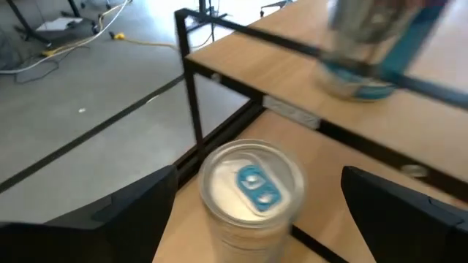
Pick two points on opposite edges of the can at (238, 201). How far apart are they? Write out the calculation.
Actual size: about 4.7 cm
Endpoints: (203, 201), (302, 201)
Apparent size = 302 - 203 = 99 px
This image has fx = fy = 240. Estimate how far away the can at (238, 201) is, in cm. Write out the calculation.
Distance from the camera = focal length * actual size / apparent size = 240 * 4.7 / 99 = 11.4 cm
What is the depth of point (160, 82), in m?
1.84
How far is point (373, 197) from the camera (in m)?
0.08
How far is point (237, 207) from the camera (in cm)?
10.9
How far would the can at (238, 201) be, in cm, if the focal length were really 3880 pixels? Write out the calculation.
Distance from the camera = focal length * actual size / apparent size = 3880 * 4.7 / 99 = 184.2 cm
